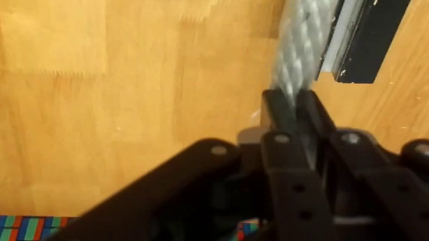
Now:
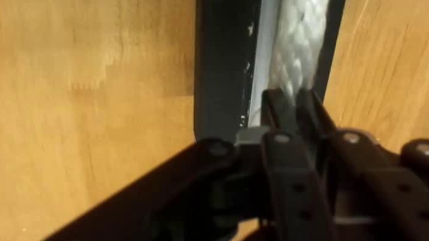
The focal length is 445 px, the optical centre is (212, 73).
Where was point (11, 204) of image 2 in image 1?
[114, 106]
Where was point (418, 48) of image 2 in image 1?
out of view
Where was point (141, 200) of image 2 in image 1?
on the gripper
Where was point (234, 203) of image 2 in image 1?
on the gripper
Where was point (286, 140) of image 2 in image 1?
on the gripper
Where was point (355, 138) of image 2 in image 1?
on the gripper
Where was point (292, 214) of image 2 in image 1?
on the gripper
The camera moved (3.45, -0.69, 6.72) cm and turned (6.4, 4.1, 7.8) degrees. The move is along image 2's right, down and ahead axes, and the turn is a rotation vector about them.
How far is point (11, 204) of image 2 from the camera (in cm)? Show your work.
In image 1: (114, 106)
Lens distortion: small
Corrected for the turn = (114, 106) rotated by (-6.4, -4.1, -7.8) degrees = (87, 173)
Parallax in x = 87 - 11 = 76 px
Pixels from centre = 87 - 212 = -125 px
Depth = (focal length · move right - pixels from centre · move ahead) / parallax = (445 · 3.45 - (-125) · 6.72) / 76 = (1535.25 - (-840)) / 76 = 2375.25 / 76 = 31.3 cm
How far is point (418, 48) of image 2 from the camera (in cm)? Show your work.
In image 1: out of view, so can't triangulate
Estimated depth ≈ 30.1 cm
